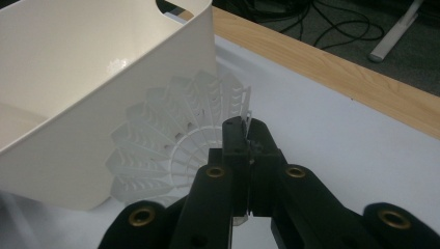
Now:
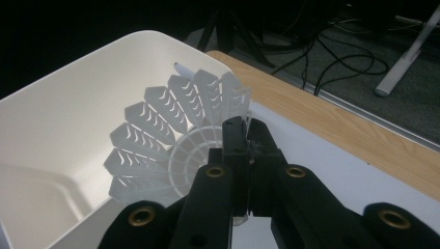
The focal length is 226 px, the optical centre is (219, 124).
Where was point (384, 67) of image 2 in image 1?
[380, 33]
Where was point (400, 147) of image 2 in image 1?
[384, 86]
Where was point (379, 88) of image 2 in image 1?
[373, 53]
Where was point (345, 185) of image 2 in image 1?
[327, 118]
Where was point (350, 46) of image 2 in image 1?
[346, 11]
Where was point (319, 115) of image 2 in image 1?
[305, 60]
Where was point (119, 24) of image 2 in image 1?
out of view
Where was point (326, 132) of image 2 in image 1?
[312, 75]
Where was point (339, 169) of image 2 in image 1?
[323, 105]
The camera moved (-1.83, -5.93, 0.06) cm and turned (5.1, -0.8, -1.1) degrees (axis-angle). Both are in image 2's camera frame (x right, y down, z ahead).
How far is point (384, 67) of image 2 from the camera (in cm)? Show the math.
Same point in image 1: (380, 33)
Lens distortion: small
Corrected for the turn = (380, 33) rotated by (-5.1, 0.8, 1.1) degrees = (381, 58)
Shift in y = 58 - 67 = -9 px, too small to triangulate
Depth ≈ 134.4 cm
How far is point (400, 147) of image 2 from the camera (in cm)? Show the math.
Same point in image 1: (384, 86)
Lens distortion: small
Corrected for the turn = (384, 86) rotated by (-5.1, 0.8, 1.1) degrees = (388, 109)
Shift in y = 109 - 147 = -38 px
Pixels from centre = 109 - 124 = -15 px
Depth = (focal length × move down - pixels from centre × move ahead) / shift = (226 × (-5.93) - (-15) × 0.06) / (-38) = (-1340.18 - (-0.9)) / (-38) = -1339.28 / (-38) = 35.2 cm
